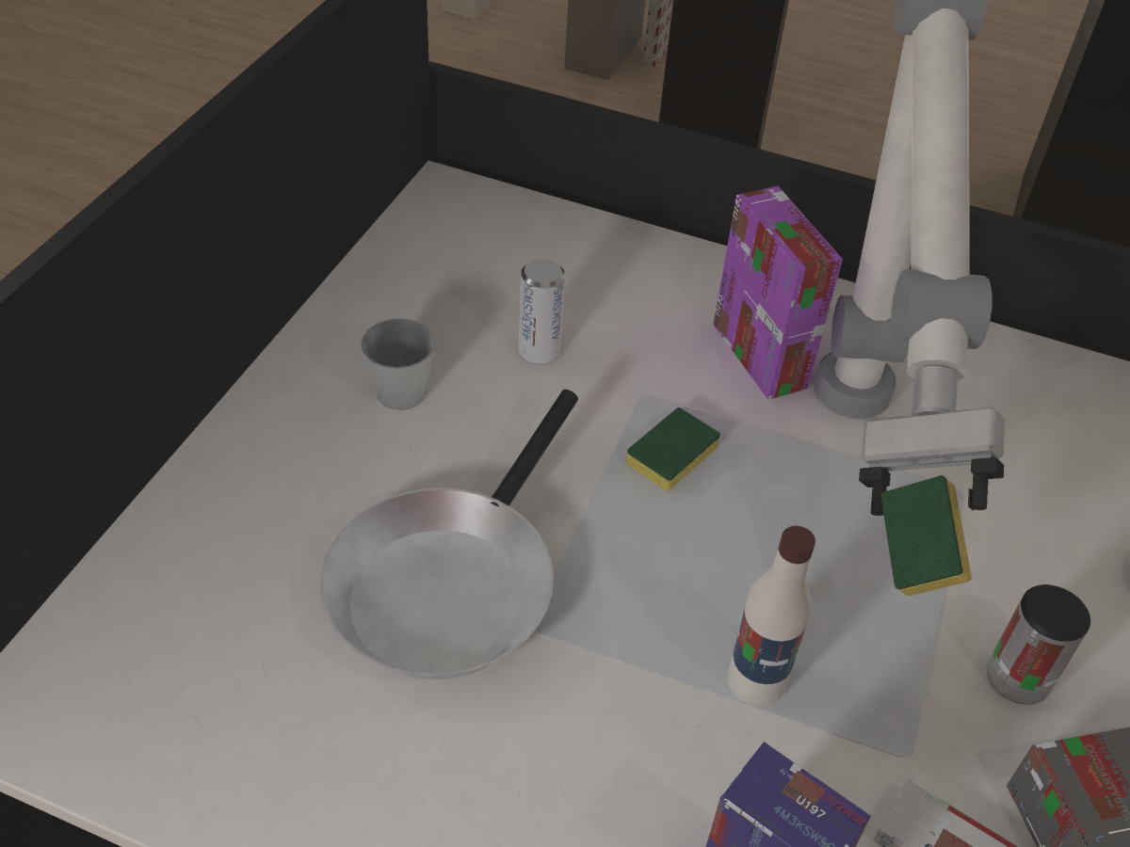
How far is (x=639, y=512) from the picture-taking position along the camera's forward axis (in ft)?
4.657

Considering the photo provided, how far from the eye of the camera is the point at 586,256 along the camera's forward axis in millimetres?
1736

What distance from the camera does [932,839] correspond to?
1.138 meters

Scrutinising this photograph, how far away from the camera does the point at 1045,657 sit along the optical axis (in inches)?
47.51

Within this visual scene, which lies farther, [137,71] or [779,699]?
[137,71]

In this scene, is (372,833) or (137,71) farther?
(137,71)

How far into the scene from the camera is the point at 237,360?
4.991ft

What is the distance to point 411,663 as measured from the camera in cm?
126.4

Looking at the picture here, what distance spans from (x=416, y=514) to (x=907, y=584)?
1.739 ft

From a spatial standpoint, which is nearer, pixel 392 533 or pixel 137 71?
pixel 392 533

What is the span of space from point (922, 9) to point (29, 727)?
3.733 ft

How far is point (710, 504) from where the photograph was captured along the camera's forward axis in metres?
1.432

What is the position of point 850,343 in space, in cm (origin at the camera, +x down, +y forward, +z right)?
(-9.5, 146.7, 33.6)

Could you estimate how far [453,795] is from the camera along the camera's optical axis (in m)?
1.171

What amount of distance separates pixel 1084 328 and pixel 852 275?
314mm

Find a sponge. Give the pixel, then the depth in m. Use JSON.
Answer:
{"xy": [926, 536], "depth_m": 1.158}

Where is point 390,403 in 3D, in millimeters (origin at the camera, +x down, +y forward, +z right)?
(-24, 1505, -210)

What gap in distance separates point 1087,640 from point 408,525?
0.739 meters
